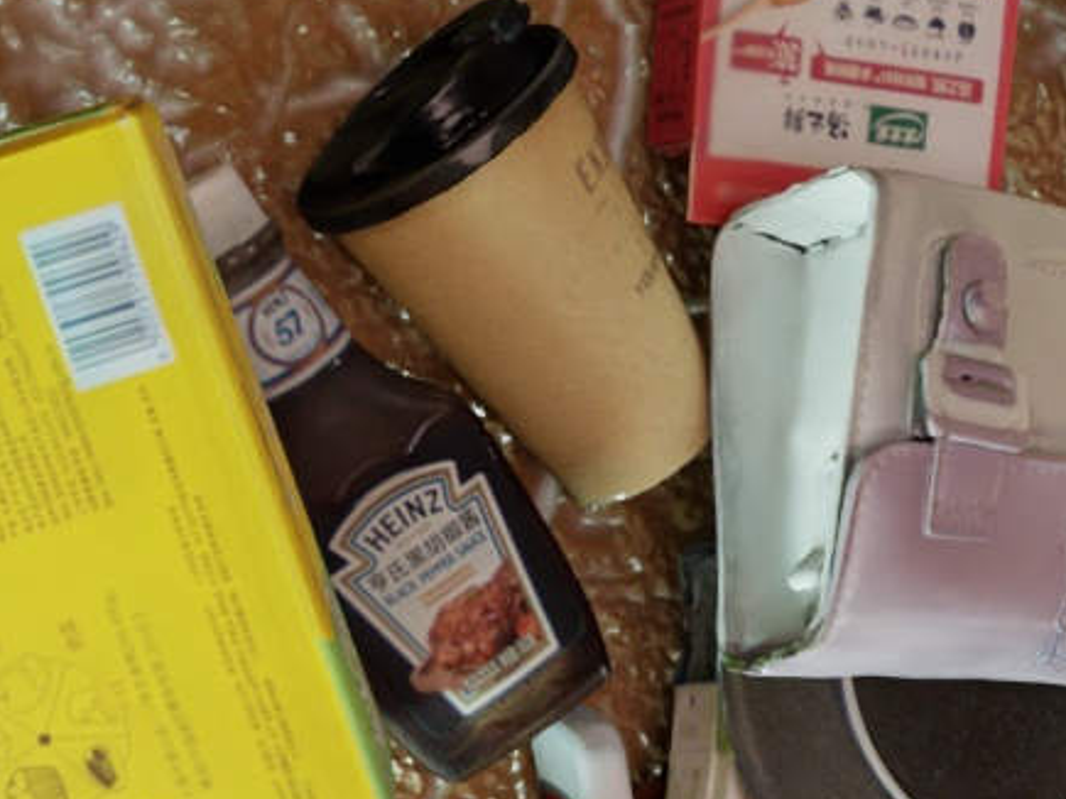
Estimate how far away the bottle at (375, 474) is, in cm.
68.1
